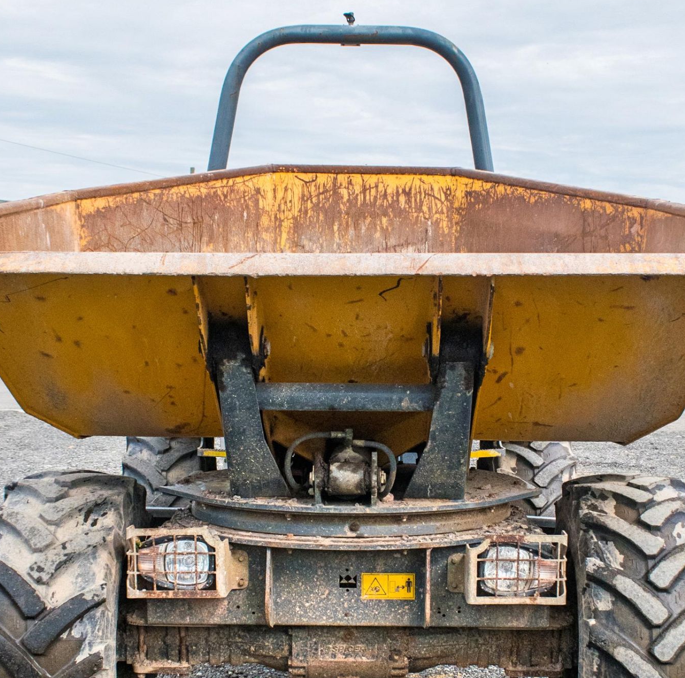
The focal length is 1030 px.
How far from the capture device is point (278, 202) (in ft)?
14.0

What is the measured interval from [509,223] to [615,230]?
0.45 meters

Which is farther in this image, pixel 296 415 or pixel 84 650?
pixel 296 415

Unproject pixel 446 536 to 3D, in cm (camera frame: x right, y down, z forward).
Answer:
(31, 59, 303)

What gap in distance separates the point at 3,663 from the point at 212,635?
615mm

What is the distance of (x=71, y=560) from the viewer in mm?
2899

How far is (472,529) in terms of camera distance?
3.17 meters

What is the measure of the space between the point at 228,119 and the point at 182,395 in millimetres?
1948

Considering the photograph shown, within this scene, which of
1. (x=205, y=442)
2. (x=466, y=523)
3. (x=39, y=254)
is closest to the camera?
(x=39, y=254)

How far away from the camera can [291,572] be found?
2989mm

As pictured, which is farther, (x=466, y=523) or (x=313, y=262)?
(x=466, y=523)

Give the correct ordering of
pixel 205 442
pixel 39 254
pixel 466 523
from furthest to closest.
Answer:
pixel 205 442 > pixel 466 523 > pixel 39 254

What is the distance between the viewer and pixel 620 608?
2823 mm

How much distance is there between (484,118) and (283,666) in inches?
116

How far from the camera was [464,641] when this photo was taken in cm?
305

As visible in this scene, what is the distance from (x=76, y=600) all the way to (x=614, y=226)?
97.8 inches

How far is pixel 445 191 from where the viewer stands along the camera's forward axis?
172 inches

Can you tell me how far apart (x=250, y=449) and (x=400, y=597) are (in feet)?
2.07

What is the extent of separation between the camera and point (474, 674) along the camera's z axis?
167 inches

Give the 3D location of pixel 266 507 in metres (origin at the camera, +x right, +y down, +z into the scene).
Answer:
(-0.23, 0.50, 3.04)

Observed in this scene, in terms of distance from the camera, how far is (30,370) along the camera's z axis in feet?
10.5

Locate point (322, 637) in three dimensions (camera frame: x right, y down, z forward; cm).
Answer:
(-6, 89, 303)

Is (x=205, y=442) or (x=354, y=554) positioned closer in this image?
(x=354, y=554)
